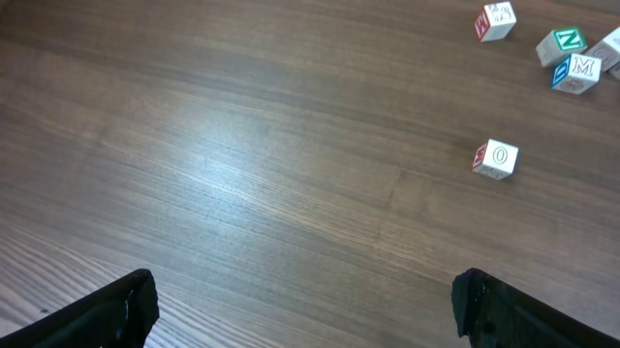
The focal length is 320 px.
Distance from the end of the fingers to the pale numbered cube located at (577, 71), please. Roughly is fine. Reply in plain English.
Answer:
From the fingertips, the distance to the pale numbered cube located at (577, 71) comes to 43 centimeters.
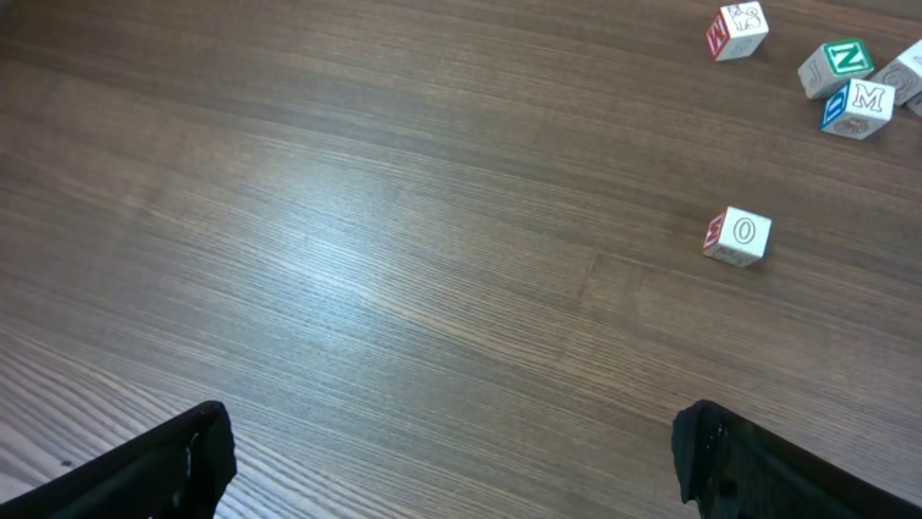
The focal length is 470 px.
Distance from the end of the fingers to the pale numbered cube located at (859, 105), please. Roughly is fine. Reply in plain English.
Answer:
From the fingertips, the distance to the pale numbered cube located at (859, 105) comes to 43 centimeters.
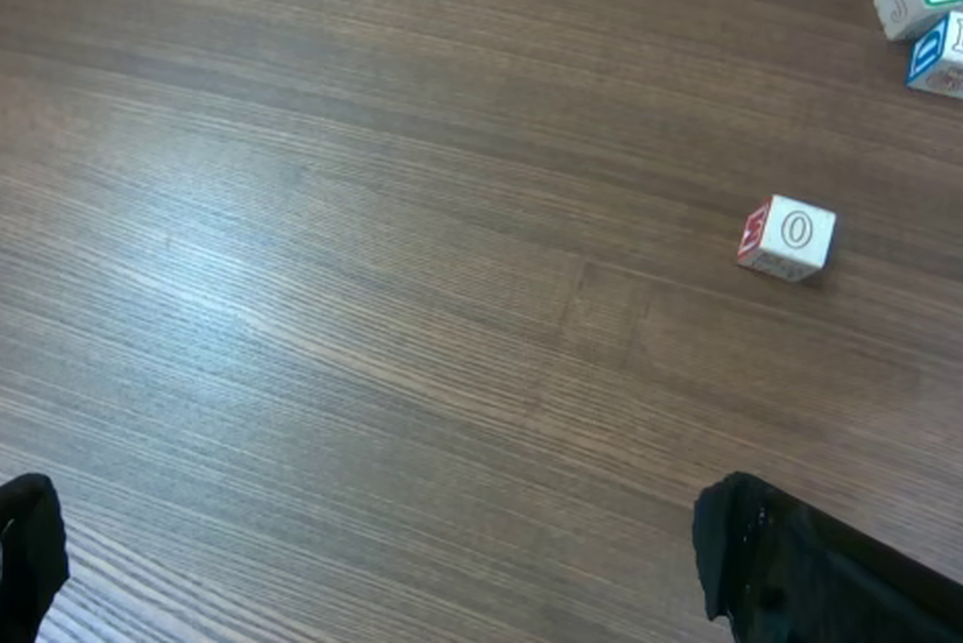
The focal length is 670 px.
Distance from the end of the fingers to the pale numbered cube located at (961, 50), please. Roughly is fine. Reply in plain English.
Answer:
From the fingertips, the distance to the pale numbered cube located at (961, 50) comes to 43 centimeters.
